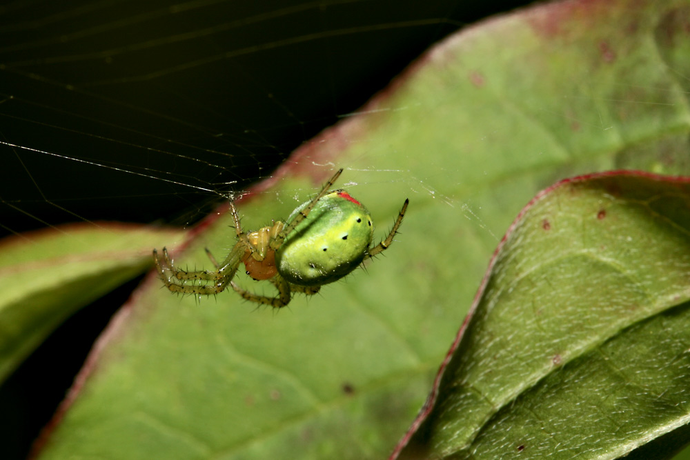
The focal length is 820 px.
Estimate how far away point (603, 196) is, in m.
0.032
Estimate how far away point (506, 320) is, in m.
0.032
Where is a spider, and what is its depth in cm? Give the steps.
Position in the image: (290, 250)
Endpoints: (168, 287), (403, 214)
Size in pixels = √((403 - 168)² + (287 - 214)²) = 246 px
Actual size ≈ 1.2 cm
Distance from the camera = focal length · actual size / size in pixels = 820 · 1.2 / 246 = 4.0 cm
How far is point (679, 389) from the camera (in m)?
0.031
